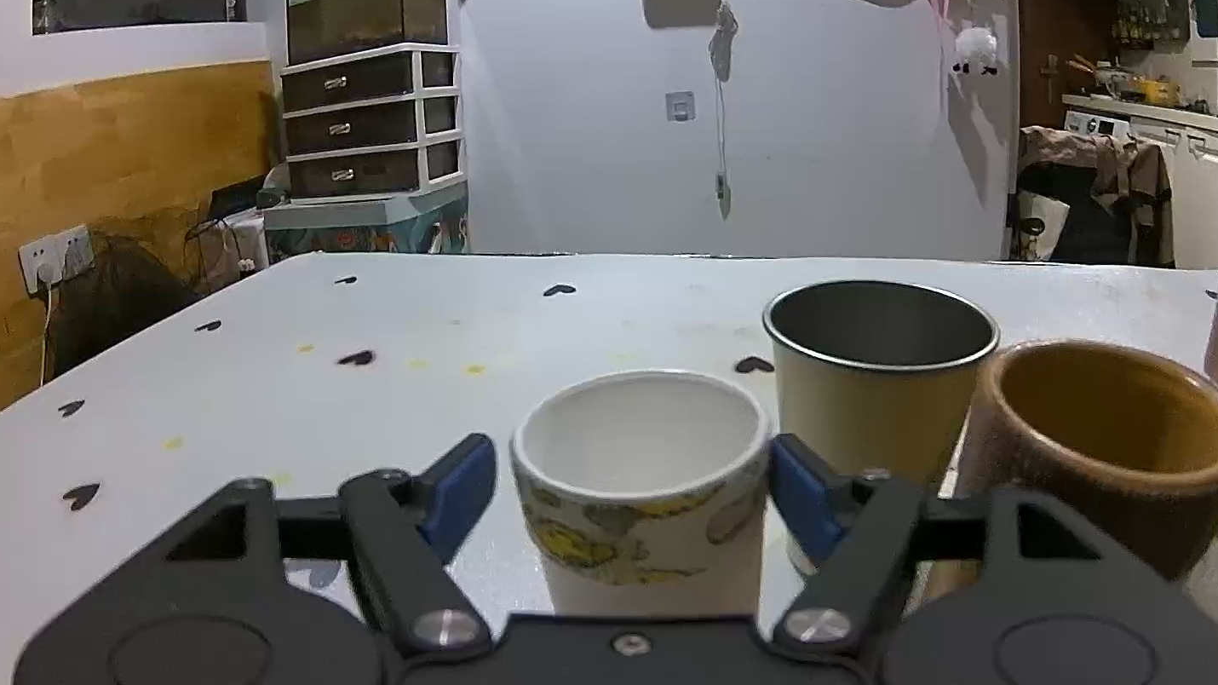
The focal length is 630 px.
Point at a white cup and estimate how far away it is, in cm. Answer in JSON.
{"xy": [640, 471], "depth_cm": 15.1}
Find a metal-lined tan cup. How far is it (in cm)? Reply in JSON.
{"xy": [858, 367], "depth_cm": 17.1}
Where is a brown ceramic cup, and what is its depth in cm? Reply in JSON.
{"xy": [1123, 433], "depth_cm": 12.3}
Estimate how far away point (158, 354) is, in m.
0.45
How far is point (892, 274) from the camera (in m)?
0.56
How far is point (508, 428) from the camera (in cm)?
34.3
